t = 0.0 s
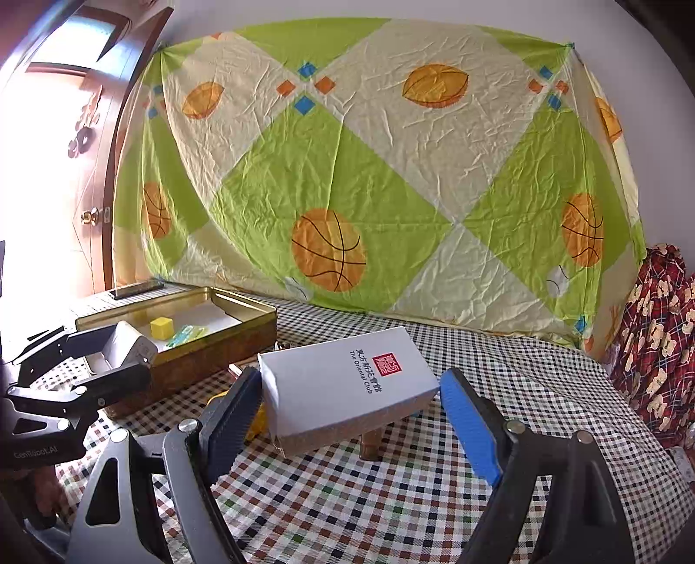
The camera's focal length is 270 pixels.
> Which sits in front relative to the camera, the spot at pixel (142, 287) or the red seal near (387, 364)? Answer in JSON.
{"result": "red seal near (387, 364)"}
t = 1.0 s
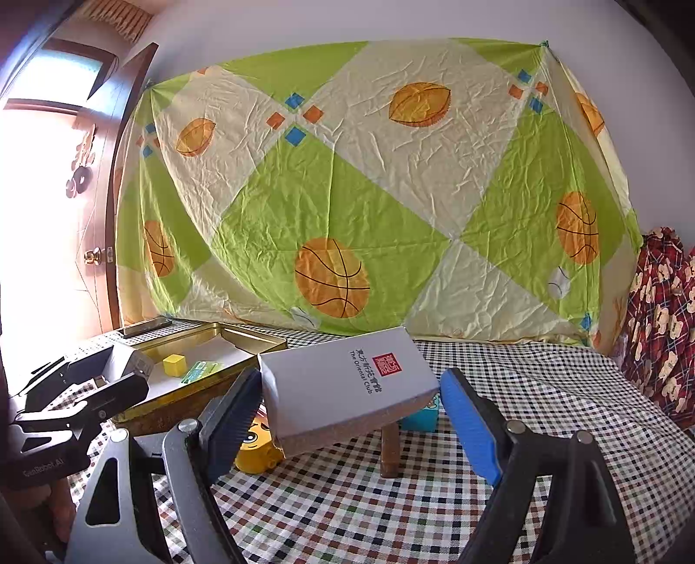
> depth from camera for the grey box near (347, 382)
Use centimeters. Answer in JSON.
{"result_cm": 10.9}
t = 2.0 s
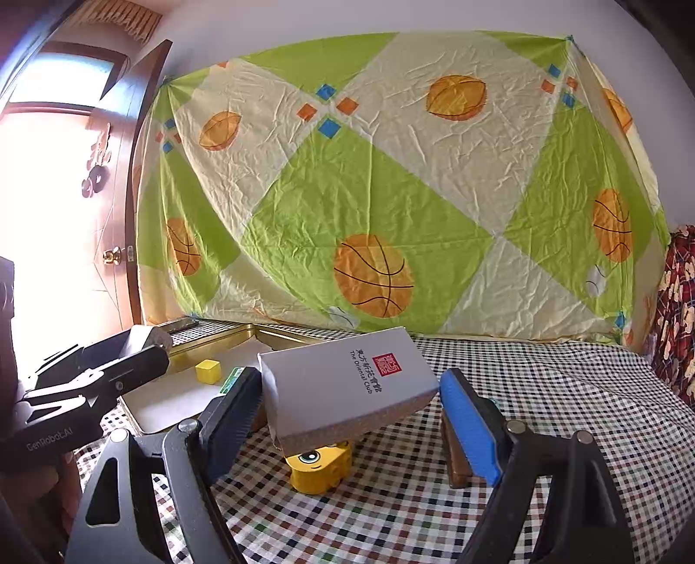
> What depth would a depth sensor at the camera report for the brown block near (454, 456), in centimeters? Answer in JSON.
{"result_cm": 18.2}
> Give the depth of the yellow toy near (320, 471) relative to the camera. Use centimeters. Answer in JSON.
{"result_cm": 16.8}
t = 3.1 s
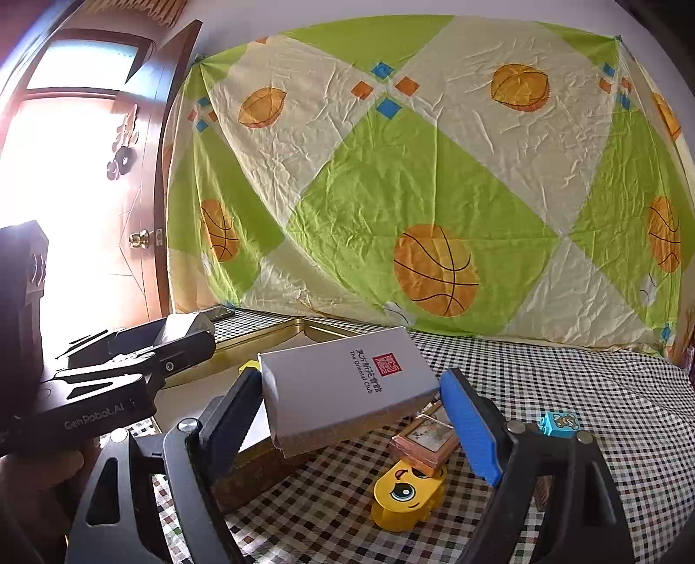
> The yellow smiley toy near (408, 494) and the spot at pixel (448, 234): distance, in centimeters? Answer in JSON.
{"result_cm": 39.2}
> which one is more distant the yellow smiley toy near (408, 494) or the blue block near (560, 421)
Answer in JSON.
{"result": "blue block"}
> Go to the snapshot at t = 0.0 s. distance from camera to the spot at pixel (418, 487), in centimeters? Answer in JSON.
{"result_cm": 16.6}
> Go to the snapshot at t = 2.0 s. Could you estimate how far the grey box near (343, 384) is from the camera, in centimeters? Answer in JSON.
{"result_cm": 10.8}
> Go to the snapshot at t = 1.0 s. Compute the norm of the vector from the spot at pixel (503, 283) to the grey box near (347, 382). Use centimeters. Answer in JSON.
{"result_cm": 46.8}
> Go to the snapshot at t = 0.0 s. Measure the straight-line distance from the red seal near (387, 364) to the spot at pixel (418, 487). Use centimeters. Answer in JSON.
{"result_cm": 13.3}
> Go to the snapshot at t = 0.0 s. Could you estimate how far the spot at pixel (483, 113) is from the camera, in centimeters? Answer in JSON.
{"result_cm": 38.6}
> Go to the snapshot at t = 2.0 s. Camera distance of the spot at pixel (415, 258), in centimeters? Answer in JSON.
{"result_cm": 47.5}
